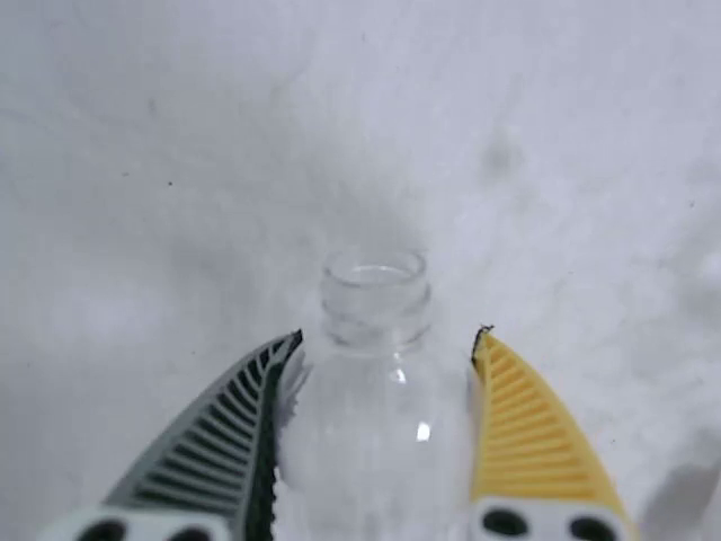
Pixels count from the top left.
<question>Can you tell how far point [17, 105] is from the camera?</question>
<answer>Maybe 13.5 cm.</answer>
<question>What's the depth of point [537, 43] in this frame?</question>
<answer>Roughly 14.0 cm from the viewpoint.</answer>
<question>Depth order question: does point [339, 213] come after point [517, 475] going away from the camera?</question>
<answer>yep</answer>
